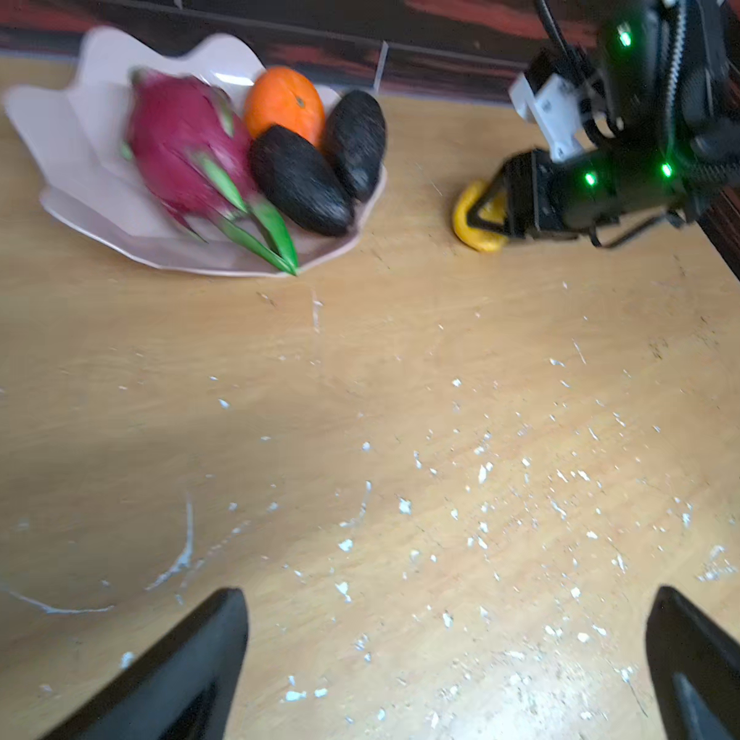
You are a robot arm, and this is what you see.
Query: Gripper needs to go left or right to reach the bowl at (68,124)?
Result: left
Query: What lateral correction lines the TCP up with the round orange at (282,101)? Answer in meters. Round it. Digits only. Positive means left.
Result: +0.12
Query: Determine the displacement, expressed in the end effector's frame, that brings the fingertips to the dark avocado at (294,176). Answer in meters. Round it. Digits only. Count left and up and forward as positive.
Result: [+0.10, +0.07, +0.26]
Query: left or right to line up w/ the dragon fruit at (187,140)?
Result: left
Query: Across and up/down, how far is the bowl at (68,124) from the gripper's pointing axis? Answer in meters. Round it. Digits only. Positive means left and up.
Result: [+0.26, +0.10]
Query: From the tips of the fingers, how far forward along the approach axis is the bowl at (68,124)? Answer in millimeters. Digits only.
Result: 270
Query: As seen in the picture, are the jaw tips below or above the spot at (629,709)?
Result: Above.
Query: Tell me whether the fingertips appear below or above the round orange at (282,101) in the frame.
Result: Below.
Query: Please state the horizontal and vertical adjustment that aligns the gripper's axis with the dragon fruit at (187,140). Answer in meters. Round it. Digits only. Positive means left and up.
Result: [+0.17, +0.09]
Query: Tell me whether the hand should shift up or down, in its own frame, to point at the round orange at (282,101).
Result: up
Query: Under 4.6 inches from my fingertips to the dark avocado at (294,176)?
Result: No.
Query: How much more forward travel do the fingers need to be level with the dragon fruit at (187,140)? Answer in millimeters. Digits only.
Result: 254
